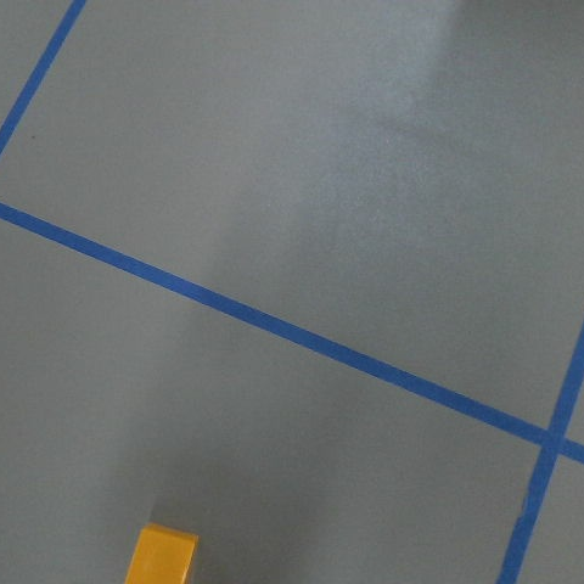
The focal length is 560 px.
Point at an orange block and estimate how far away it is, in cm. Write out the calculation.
Position in the image: (163, 554)
Endpoints: (135, 552), (188, 566)
Span in the image = sqrt((188 - 135)^2 + (566 - 552)^2) = 55 px
Physical span ≈ 3.0 cm
Distance from the camera = focal length * physical span / span in the image = 560 * 3.0 / 55 = 30.5 cm
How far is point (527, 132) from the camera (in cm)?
36.4
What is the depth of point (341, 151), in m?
0.371
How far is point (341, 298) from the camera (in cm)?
35.1
